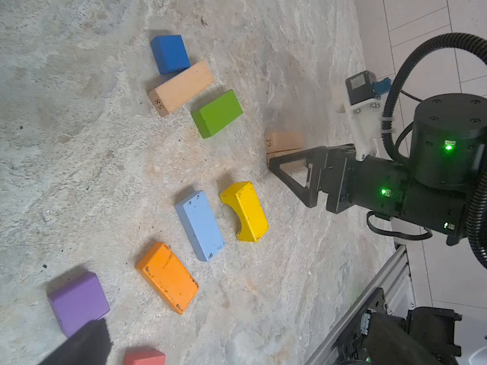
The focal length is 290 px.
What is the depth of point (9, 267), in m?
0.185
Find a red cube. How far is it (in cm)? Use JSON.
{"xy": [143, 363], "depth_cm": 22.8}
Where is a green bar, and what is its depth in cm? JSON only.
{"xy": [220, 111], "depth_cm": 31.7}
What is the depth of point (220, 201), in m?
0.323
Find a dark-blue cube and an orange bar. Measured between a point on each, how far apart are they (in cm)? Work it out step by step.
Dark-blue cube: at (166, 45), depth ≈ 27.5 cm
Orange bar: at (160, 266), depth ≈ 24.9 cm
Offset across the image ≈ 19.0 cm
Depth offset = 27.5 - 24.9 = 2.6 cm
Total distance = √(offset across the image² + depth offset²) = √(19.0² + 2.6²) = 19.2 cm
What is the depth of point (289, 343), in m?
0.380
